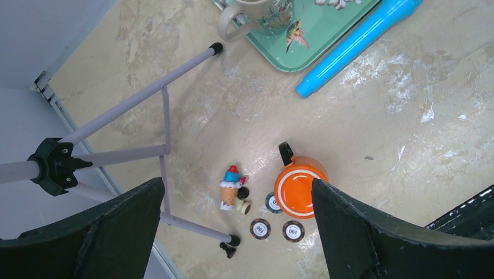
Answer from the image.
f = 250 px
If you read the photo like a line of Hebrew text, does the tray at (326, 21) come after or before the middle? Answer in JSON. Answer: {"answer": "before"}
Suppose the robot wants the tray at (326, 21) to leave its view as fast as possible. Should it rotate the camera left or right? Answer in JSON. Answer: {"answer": "left"}
